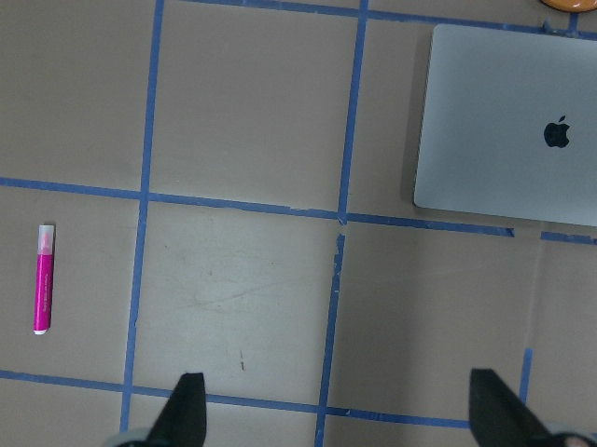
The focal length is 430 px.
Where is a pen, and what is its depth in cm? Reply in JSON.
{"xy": [42, 309], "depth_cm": 51.9}
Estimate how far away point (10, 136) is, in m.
0.517
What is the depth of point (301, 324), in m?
0.522
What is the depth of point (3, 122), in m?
0.516
